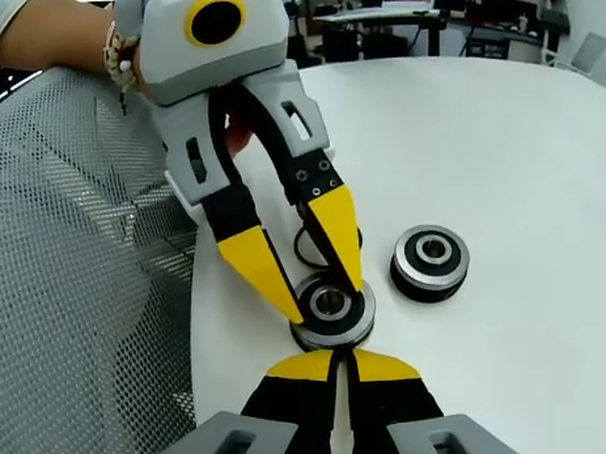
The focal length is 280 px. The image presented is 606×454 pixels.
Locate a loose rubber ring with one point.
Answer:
(310, 240)

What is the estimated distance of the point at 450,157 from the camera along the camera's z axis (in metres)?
0.221

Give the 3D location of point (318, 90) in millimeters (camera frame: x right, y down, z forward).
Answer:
(19, -207, 387)

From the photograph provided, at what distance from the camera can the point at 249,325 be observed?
14.5cm

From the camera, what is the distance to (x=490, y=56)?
1.412 metres

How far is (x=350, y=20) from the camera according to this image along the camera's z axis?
18.36 inches

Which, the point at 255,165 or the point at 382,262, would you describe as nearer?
the point at 382,262

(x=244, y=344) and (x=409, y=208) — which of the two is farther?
(x=409, y=208)

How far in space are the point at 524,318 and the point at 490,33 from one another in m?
2.213

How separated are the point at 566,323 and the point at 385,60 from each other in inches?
22.94

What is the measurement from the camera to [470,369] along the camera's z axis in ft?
0.339

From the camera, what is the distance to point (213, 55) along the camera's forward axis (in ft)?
0.314

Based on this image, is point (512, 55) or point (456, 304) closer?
point (456, 304)

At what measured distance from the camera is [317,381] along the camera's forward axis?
79 millimetres

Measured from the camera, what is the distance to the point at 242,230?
0.119 metres

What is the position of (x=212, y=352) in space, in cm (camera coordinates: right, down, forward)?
(-5.1, 6.9, 13.6)

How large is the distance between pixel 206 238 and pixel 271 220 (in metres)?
0.052

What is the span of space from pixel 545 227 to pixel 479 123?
0.170 metres
